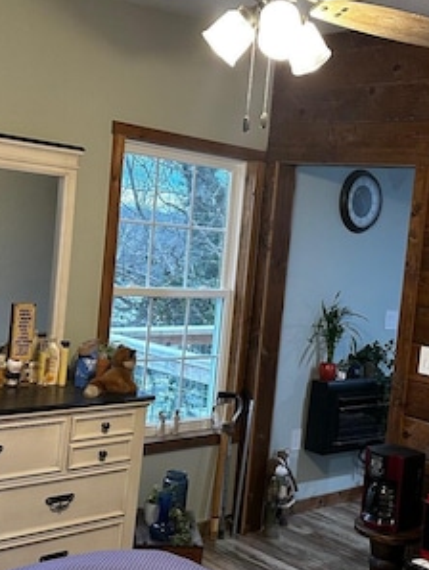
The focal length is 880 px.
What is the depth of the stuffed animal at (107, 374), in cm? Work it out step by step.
Endpoints: (84, 390), (137, 390)
True span: about 22.1 cm
Apparent span = 137 - 84 = 53 px
Depth = focal length * true span / apparent span = 880 * 22.1 / 53 = 366.9 cm
